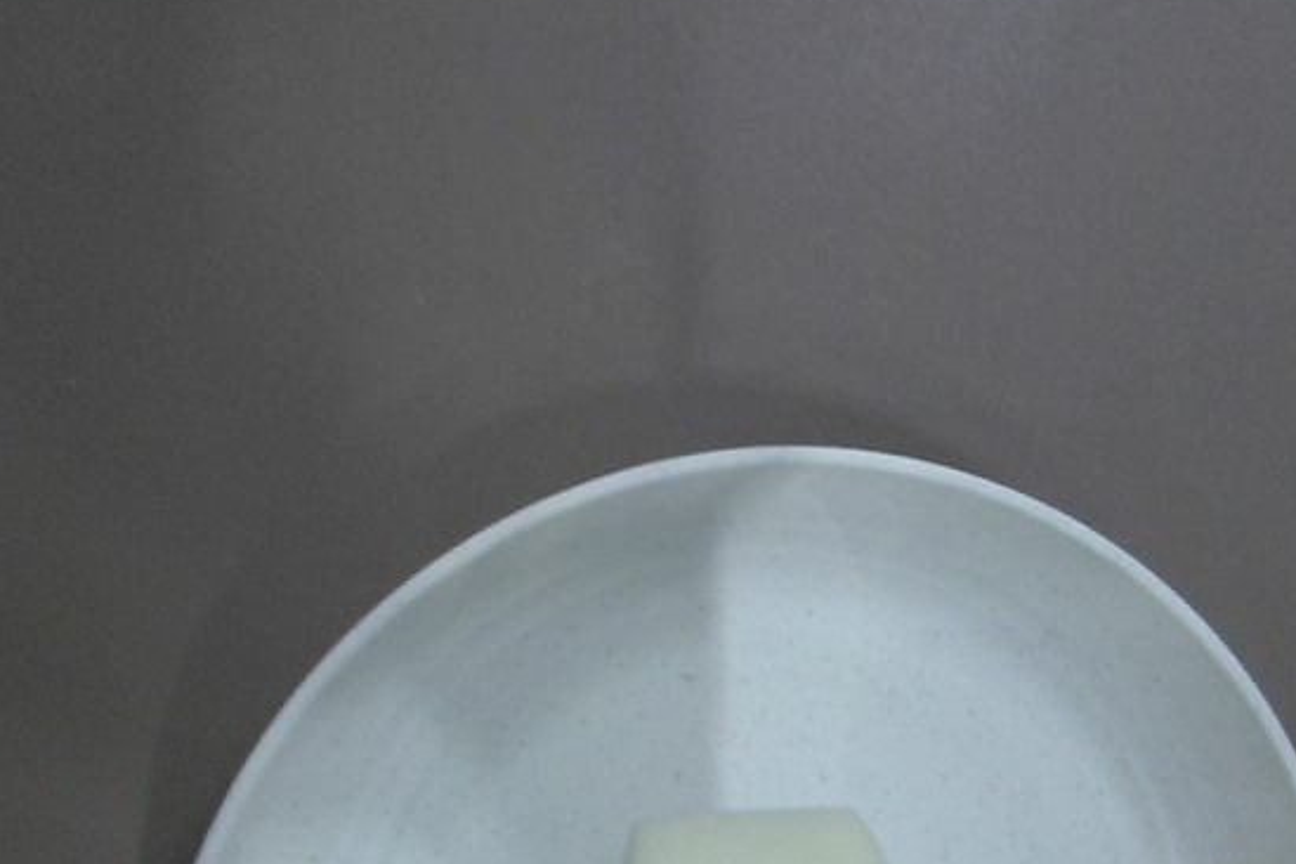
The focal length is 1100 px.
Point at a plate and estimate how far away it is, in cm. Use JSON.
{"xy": [886, 638], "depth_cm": 21.2}
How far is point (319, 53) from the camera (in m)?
0.20
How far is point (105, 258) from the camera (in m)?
0.20
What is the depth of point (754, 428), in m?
0.21
